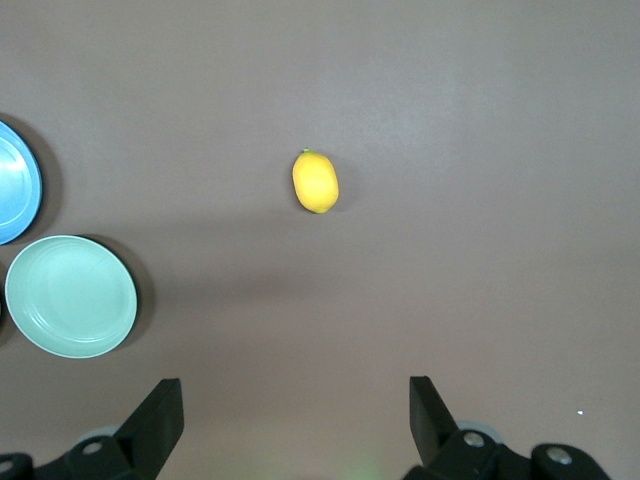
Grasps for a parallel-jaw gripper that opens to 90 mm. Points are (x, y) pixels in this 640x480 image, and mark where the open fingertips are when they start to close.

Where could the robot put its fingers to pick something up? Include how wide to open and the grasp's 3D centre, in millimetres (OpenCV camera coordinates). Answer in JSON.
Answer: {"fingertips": [[288, 187], [342, 175]], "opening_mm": 81, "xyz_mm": [-10, -87, 562]}

